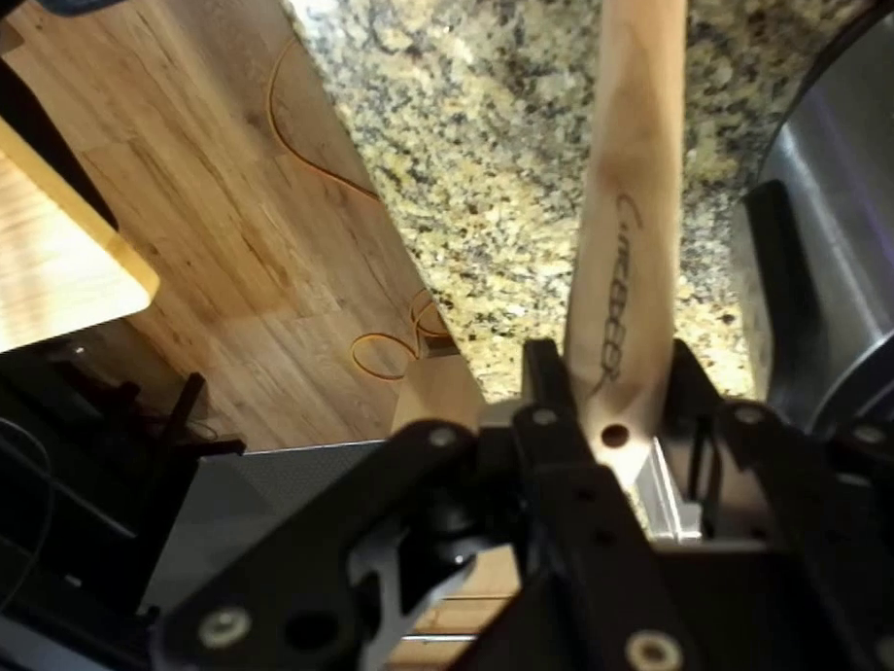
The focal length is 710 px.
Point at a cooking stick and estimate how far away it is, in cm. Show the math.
Location: (618, 327)
Opposite edges: (581, 222), (680, 230)
Span in pixels = sqrt((680 - 581)^2 + (230 - 222)^2) = 99 px
True span ≈ 2.0 cm
Depth = focal length * true span / span in pixels = 710 * 2.0 / 99 = 14.3 cm
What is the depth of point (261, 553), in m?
0.093
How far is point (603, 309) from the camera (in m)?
0.145
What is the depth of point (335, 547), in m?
0.094
